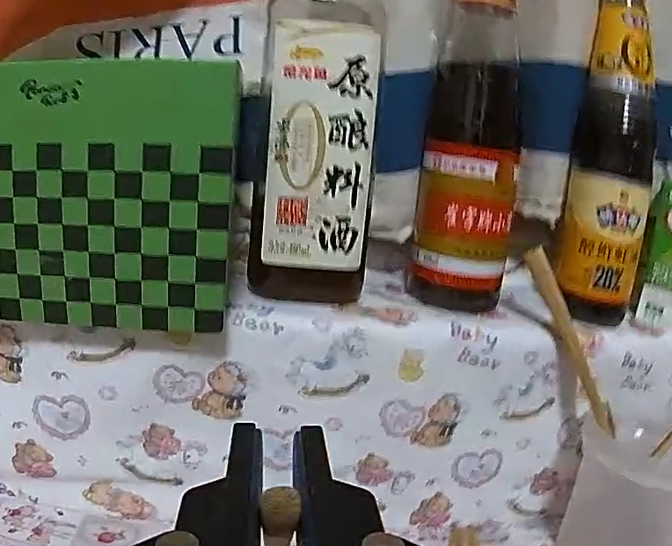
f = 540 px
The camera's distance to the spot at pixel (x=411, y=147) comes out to 333 millimetres.
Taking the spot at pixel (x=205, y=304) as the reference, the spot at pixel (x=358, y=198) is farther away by 50 millimetres.
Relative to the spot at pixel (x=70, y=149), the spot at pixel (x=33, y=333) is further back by 42 millimetres.
